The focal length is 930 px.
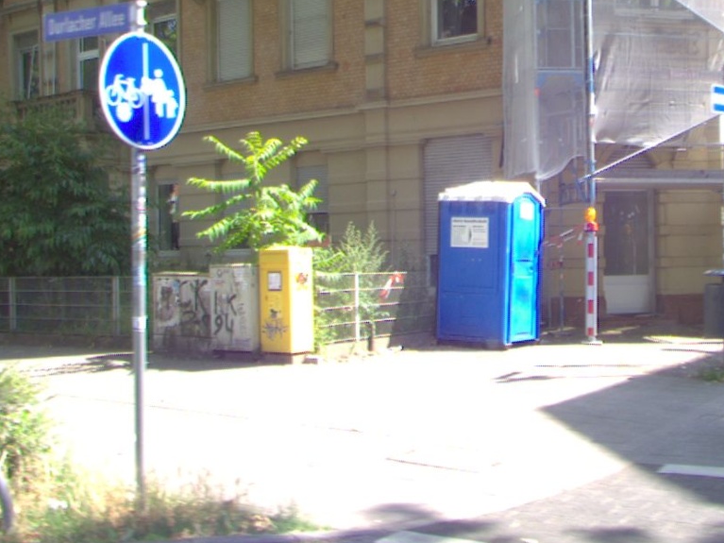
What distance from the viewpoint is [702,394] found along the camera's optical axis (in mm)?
9172

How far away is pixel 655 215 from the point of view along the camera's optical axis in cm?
1656

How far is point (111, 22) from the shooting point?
5.29 meters

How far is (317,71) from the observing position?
63.2 feet

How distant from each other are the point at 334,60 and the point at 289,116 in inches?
60.5

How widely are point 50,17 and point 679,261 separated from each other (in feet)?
43.5

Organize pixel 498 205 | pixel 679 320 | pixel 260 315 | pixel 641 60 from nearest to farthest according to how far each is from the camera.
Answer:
pixel 260 315
pixel 498 205
pixel 641 60
pixel 679 320

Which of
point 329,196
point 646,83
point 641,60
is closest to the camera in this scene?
point 646,83

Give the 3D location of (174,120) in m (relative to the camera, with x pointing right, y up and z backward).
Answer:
(-1.04, 0.82, -5.38)

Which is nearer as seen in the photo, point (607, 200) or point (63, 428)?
point (63, 428)

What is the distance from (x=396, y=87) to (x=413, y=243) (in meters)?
2.93

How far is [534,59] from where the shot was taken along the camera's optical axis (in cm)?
1355

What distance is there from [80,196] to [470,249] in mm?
6778

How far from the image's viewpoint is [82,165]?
16010mm

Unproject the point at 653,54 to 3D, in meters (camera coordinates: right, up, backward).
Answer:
(4.84, 3.46, -14.90)

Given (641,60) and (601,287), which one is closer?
(641,60)

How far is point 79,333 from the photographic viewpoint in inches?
565

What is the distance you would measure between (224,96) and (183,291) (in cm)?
960

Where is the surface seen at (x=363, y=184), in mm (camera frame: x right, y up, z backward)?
(68, 1677, -18684)

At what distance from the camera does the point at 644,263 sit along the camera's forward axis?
1667cm

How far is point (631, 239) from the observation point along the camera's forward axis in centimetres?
1666

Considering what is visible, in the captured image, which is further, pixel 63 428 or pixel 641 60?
pixel 641 60

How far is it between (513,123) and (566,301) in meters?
3.25
